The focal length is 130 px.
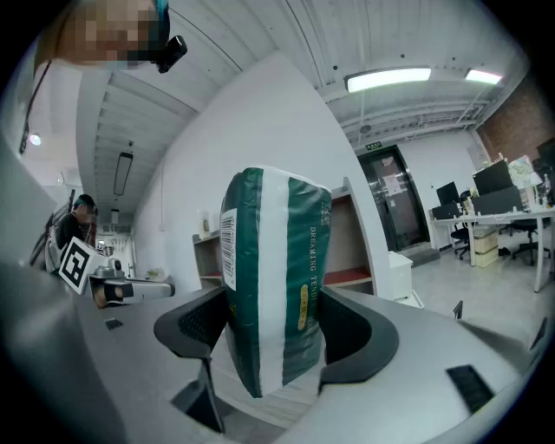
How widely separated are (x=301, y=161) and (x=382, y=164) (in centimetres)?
204.4

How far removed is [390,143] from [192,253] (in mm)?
3029

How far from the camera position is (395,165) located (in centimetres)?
159.2

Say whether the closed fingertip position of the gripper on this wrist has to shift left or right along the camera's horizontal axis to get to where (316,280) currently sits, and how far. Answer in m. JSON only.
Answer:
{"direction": "right", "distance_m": 0.035}

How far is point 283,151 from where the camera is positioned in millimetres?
629

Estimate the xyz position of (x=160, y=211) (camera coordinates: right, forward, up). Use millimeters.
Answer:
(-1575, 1417, 136)

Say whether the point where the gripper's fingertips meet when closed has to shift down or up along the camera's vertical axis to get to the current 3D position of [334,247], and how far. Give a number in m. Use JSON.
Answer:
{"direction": "down", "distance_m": 0.053}

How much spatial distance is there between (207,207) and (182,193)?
506 millimetres

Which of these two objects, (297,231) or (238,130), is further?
(238,130)

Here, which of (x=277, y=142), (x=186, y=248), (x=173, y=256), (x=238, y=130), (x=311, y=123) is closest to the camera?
(x=311, y=123)

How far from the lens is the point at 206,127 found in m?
1.01

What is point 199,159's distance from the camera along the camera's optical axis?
39.22 inches

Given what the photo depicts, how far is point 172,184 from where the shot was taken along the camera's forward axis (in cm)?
126.8

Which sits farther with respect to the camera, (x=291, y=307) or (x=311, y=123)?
(x=311, y=123)

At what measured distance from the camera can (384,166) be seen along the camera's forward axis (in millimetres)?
1679

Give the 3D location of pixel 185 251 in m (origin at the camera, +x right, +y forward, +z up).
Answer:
(-0.845, 1.034, -0.280)

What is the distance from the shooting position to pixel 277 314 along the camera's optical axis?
0.07 meters

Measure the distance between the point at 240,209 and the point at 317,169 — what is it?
1.834ft

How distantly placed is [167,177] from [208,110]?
98.0cm

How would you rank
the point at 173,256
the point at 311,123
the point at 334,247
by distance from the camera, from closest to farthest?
the point at 334,247, the point at 311,123, the point at 173,256

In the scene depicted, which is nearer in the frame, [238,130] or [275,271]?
[275,271]

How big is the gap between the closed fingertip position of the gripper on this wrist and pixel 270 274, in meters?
0.04

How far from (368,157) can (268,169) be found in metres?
2.52

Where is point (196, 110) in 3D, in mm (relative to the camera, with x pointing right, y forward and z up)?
(-910, 1060, 1238)

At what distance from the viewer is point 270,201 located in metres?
0.08

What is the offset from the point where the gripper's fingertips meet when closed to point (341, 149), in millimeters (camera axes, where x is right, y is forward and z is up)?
(284, 394, 368)

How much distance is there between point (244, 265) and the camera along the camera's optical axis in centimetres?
7.3
